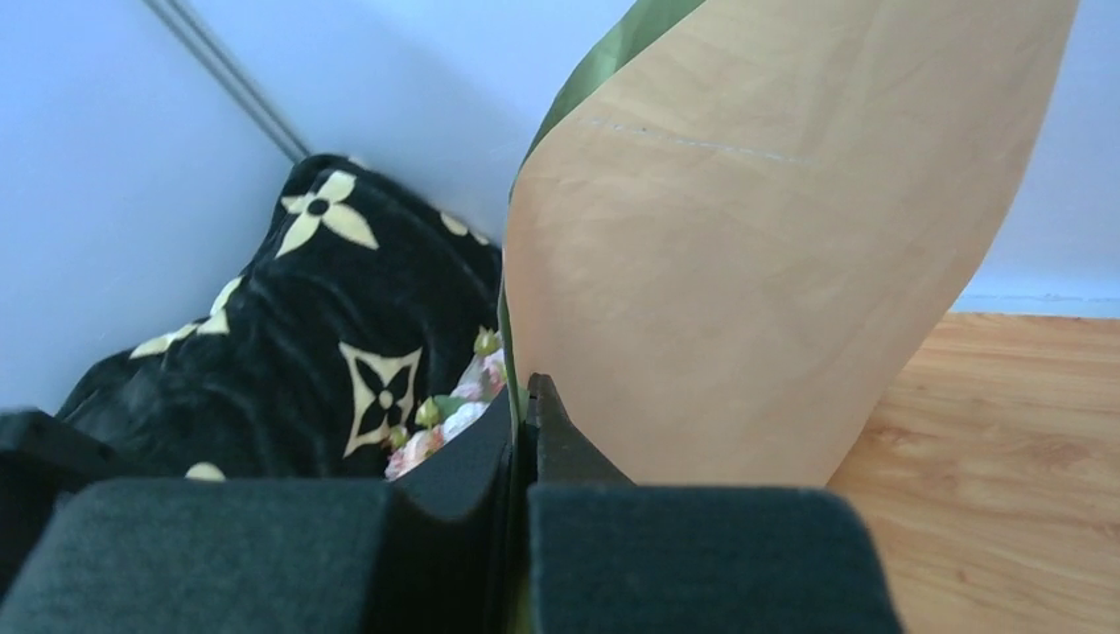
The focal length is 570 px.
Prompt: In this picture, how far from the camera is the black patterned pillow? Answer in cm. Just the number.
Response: 68.2

